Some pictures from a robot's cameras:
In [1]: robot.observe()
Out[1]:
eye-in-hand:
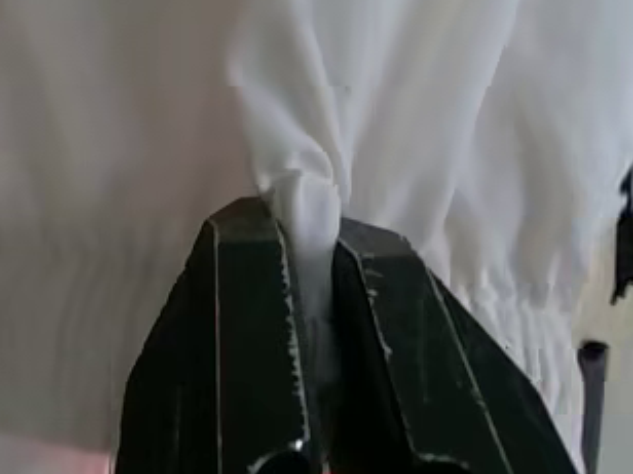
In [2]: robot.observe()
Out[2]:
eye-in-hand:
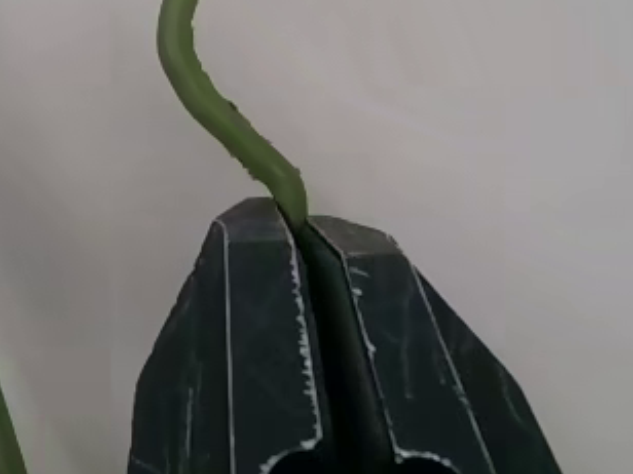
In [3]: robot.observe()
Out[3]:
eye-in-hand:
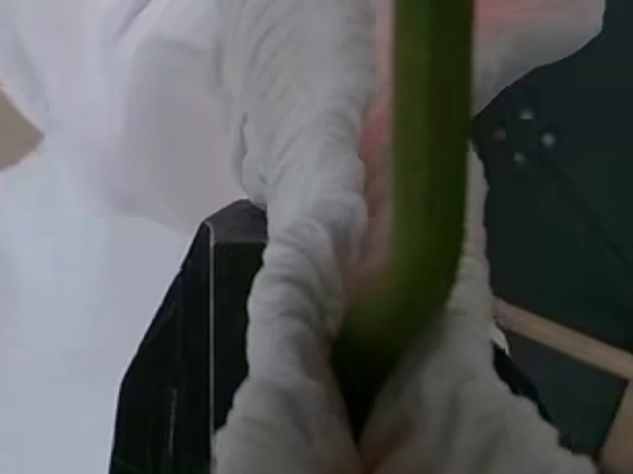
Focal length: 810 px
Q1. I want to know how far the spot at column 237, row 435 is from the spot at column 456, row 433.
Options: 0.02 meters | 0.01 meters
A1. 0.02 meters

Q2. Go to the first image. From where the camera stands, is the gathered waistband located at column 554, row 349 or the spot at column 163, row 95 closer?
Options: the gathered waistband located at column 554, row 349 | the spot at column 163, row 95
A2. the spot at column 163, row 95

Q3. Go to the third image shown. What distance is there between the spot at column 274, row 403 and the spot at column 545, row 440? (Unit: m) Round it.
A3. 0.03 meters

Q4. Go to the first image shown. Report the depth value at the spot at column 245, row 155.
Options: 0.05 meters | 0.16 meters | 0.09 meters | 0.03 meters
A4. 0.09 meters

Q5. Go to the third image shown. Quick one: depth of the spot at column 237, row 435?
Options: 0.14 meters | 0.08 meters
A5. 0.08 meters

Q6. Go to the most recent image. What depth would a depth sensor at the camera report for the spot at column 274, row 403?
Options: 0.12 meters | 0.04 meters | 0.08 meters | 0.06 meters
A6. 0.08 meters

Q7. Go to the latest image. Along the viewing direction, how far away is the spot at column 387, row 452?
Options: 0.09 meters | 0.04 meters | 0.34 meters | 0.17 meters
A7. 0.09 meters

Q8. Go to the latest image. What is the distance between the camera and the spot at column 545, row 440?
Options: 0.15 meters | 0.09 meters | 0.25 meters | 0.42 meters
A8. 0.09 meters

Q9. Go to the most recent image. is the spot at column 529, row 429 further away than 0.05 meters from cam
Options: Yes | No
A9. Yes

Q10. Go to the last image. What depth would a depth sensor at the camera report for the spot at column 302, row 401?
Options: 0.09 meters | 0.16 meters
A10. 0.09 meters

